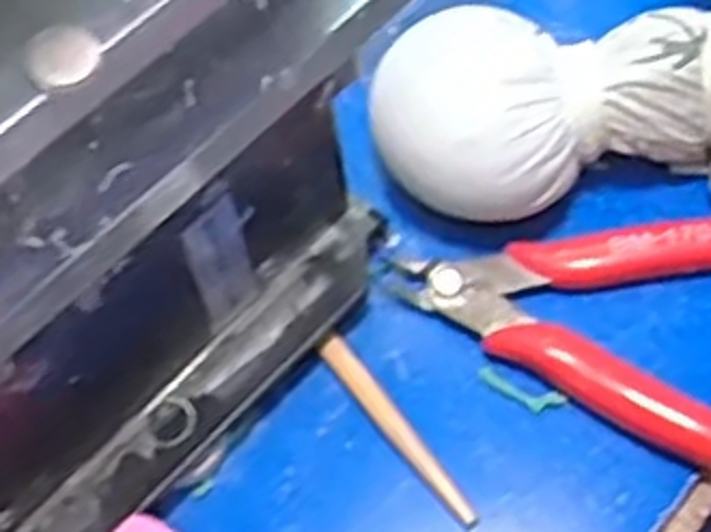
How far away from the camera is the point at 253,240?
0.307m

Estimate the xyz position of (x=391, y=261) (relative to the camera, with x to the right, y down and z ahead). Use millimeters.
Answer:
(10, -1, 341)

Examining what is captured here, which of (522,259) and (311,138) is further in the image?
(522,259)

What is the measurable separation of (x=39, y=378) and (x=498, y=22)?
0.509 feet

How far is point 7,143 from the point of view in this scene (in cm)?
19.3

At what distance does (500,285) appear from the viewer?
330 millimetres

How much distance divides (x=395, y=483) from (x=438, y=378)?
1.21 inches

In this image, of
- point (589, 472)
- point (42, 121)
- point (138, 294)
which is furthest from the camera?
point (589, 472)

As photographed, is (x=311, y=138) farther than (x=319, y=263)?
No

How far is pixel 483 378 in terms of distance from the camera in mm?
326

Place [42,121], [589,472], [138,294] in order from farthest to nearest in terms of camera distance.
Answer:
[589,472]
[138,294]
[42,121]

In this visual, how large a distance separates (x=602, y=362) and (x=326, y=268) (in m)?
0.076

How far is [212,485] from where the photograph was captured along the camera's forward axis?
31.9cm

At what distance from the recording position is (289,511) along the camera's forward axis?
1.027ft

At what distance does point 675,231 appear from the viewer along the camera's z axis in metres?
0.327

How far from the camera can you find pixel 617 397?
1.019 ft

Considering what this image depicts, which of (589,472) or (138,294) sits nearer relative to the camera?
(138,294)

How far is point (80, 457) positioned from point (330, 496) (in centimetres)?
6.1

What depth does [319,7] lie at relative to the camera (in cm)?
20.2

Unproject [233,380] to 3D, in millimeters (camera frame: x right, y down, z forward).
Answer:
(-30, 28, 316)

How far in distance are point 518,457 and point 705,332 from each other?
0.061 meters

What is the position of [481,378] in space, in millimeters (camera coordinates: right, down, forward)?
(33, 29, 326)

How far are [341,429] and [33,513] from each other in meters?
0.076
